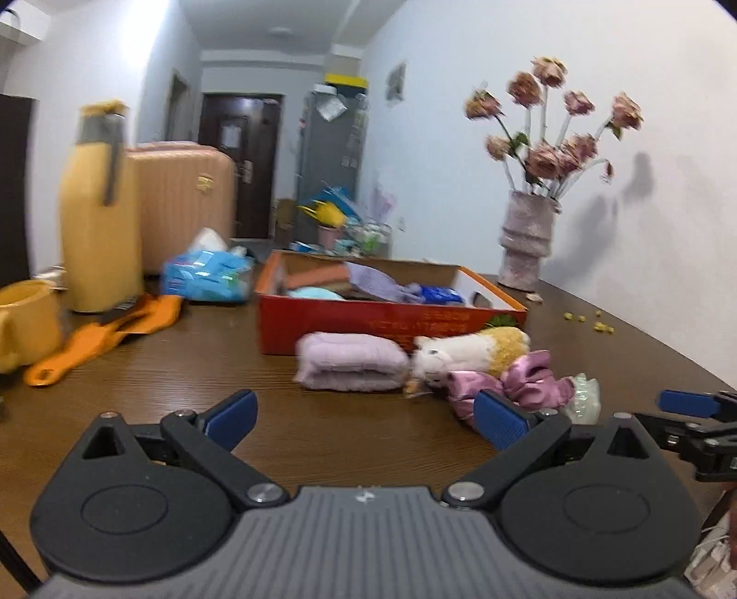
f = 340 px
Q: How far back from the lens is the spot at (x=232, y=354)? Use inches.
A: About 14.4 inches
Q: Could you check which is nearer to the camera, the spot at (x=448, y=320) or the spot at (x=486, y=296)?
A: The spot at (x=448, y=320)
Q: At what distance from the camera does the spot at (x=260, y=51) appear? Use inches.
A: About 138.0 inches
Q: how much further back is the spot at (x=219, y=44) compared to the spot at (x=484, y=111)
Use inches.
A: About 101.7 inches
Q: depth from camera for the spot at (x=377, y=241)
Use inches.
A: About 88.9 inches
